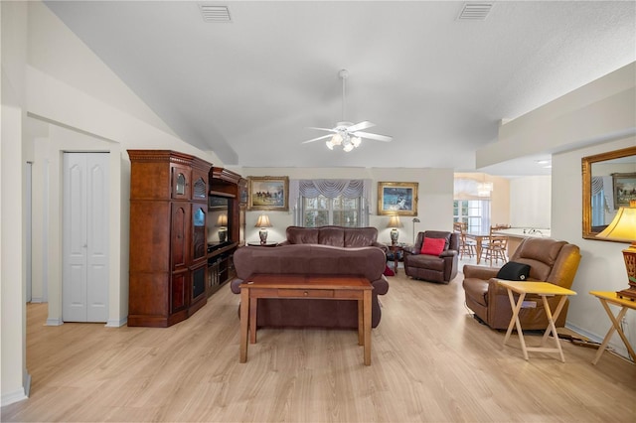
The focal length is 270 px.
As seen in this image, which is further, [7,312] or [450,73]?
[450,73]

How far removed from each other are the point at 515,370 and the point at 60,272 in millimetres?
5134

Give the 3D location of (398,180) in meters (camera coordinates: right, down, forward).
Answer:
(2.14, -0.83, 7.26)

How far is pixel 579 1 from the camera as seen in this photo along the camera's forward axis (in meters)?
2.59

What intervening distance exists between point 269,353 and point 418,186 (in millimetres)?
5900

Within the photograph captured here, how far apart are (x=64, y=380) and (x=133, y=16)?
356 centimetres

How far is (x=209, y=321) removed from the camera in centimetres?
360

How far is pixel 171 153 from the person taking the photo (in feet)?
11.2

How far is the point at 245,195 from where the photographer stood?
267 inches

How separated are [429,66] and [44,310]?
622cm

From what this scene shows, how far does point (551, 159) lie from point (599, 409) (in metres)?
3.29

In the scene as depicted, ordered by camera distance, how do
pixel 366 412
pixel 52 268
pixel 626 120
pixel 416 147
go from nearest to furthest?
pixel 366 412
pixel 626 120
pixel 52 268
pixel 416 147

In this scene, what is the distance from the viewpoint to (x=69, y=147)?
339cm

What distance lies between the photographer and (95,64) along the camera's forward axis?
130 inches

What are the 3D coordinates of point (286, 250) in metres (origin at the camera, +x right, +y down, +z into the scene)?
(-0.35, 0.44, 3.11)

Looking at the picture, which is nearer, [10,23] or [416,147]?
[10,23]

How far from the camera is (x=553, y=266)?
3.30m

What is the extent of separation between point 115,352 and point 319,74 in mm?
4049

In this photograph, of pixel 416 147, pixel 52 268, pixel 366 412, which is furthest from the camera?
pixel 416 147

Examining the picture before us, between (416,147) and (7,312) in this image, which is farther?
(416,147)

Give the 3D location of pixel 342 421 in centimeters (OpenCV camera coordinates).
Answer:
(17, 143, 186)

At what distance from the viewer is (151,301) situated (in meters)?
3.40

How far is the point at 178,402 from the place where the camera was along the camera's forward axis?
2049 mm
